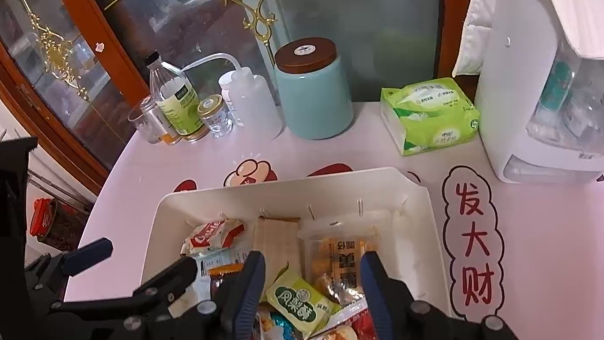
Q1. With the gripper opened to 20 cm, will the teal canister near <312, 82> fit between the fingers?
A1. Yes

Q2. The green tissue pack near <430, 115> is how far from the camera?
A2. 31.7 cm

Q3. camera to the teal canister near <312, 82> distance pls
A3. 32.2 cm

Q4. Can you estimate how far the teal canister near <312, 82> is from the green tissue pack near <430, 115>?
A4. 16.5 cm

